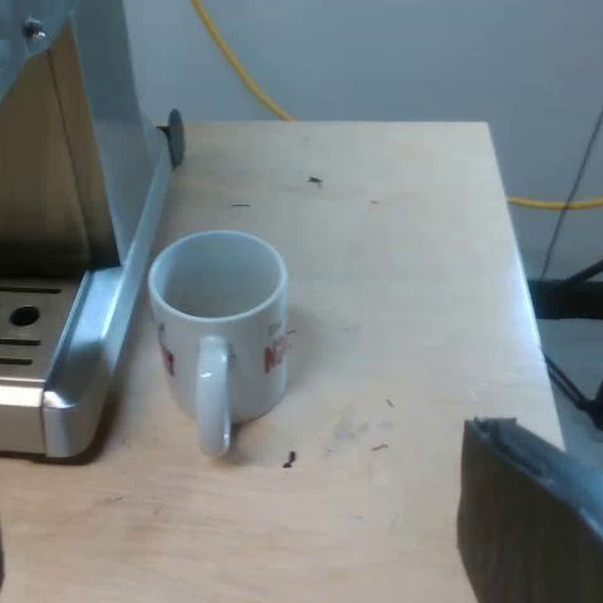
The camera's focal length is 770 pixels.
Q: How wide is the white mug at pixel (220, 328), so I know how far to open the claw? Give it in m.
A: I'd estimate 0.077 m.
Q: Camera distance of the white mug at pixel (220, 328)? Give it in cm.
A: Close to 43.0 cm.
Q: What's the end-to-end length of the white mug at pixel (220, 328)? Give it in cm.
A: It measures roughly 13.9 cm.
